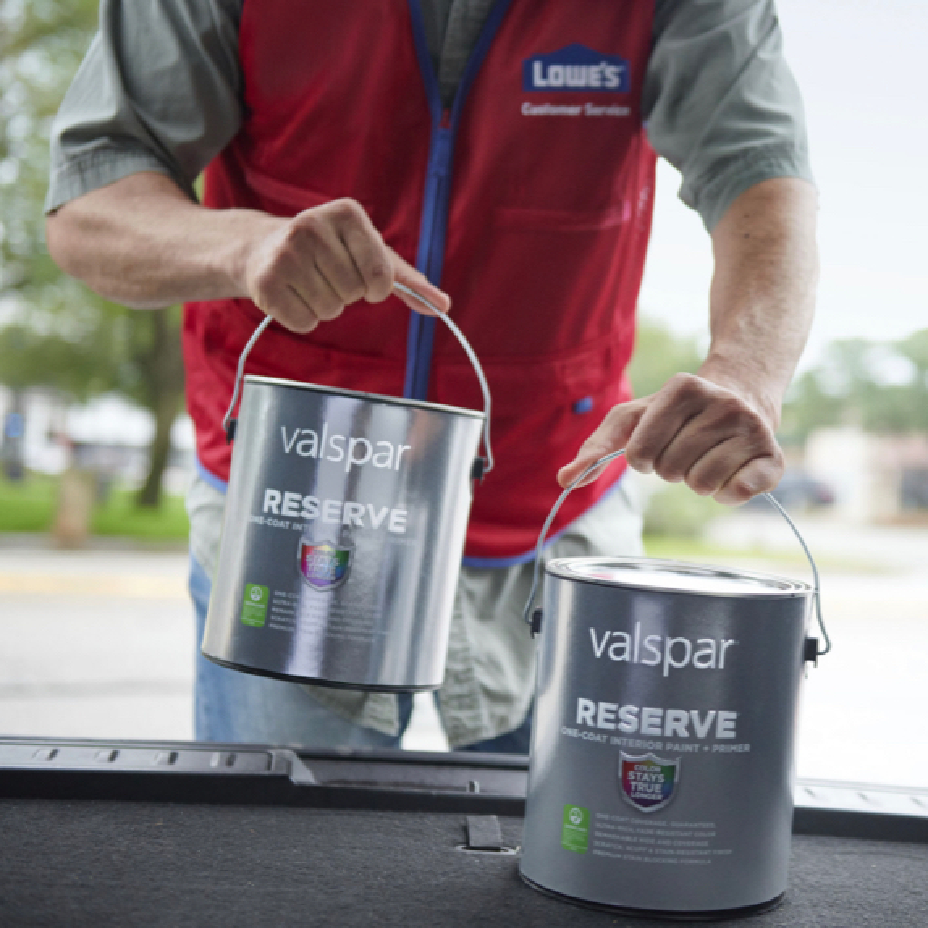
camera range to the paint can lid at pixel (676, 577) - 1072 millimeters.
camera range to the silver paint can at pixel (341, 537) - 1105 millimeters.
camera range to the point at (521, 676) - 1517 millimeters.
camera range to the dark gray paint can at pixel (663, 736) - 966 millimeters.
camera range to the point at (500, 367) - 1441 millimeters.
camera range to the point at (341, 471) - 1101 millimeters.
